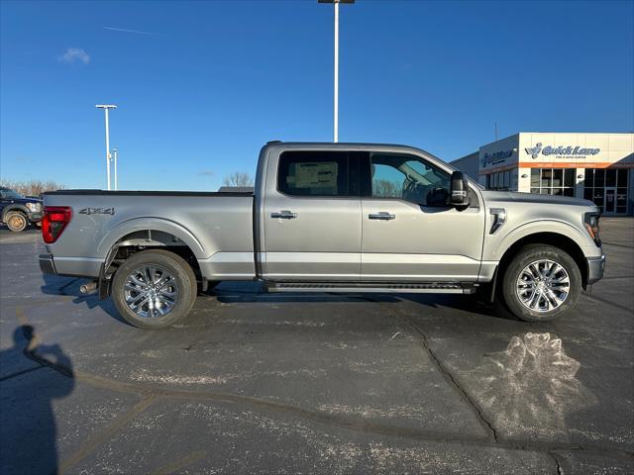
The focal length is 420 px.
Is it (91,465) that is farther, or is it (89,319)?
(89,319)

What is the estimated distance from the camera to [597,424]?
2.90 metres

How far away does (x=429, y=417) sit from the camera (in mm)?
2992

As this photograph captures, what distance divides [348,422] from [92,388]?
2.11 m

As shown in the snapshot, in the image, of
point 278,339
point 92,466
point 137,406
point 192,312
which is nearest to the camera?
point 92,466

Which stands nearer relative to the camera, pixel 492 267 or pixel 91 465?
pixel 91 465

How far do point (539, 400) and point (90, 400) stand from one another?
11.2 feet

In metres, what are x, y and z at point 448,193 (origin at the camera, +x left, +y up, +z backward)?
(-1.51, 0.51, -4.88)

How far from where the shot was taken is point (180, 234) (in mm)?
4832

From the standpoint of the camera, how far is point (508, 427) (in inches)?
113

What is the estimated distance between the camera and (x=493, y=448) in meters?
2.62

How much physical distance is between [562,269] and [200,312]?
4567 millimetres

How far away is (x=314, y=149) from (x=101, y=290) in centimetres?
300

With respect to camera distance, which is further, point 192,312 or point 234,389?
point 192,312

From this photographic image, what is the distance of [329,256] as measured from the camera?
494 centimetres

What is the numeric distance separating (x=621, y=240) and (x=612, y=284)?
10249mm

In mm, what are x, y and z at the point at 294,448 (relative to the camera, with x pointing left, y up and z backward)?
(138, -1306, -2623)

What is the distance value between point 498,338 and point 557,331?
2.73 ft

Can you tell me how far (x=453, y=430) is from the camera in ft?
9.24

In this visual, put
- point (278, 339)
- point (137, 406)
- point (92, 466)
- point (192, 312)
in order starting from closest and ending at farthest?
point (92, 466) → point (137, 406) → point (278, 339) → point (192, 312)

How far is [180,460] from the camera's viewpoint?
2.52m

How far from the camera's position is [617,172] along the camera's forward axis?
1403 inches

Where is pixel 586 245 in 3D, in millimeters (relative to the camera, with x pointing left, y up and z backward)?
(-3165, -99, -4980)
